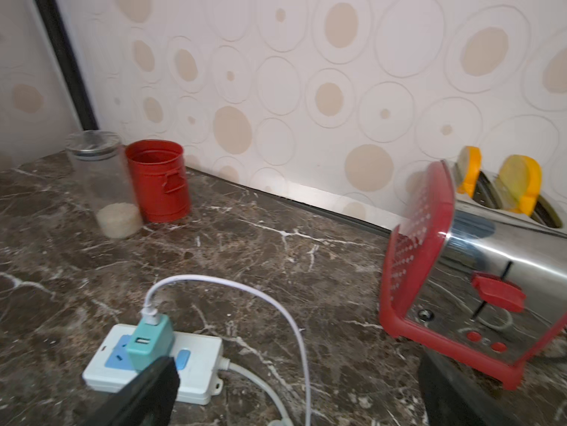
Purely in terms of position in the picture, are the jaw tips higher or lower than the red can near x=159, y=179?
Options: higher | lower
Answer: lower
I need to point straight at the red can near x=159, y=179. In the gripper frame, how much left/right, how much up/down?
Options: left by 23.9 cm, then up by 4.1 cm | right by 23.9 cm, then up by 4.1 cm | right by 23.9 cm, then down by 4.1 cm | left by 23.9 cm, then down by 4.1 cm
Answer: left by 23.9 cm, then down by 4.1 cm
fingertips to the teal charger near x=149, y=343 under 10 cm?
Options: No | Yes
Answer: No
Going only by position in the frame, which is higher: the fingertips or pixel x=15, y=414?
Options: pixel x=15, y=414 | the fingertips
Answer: the fingertips
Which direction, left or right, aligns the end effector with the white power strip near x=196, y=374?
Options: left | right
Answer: left
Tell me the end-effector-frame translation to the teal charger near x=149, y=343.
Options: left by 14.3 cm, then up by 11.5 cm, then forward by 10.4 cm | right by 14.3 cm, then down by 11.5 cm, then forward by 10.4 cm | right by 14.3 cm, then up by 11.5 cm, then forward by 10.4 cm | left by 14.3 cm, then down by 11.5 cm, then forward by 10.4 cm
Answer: left by 14.3 cm, then down by 11.5 cm, then forward by 10.4 cm
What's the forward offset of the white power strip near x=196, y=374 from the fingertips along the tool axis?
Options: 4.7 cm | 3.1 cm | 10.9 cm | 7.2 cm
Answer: 10.9 cm
